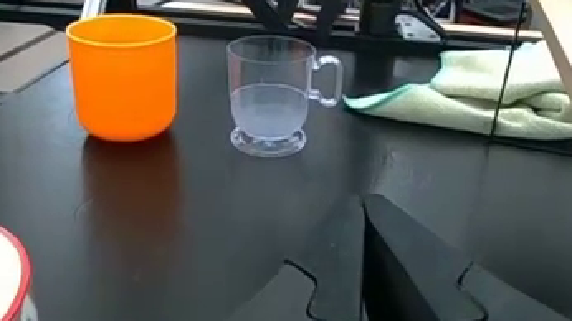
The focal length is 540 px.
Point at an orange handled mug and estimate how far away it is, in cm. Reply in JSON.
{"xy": [123, 88], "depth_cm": 42.2}
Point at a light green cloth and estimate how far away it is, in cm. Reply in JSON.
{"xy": [453, 103], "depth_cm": 52.2}
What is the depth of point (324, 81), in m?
0.607
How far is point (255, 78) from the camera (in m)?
0.430
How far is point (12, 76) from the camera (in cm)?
285.1
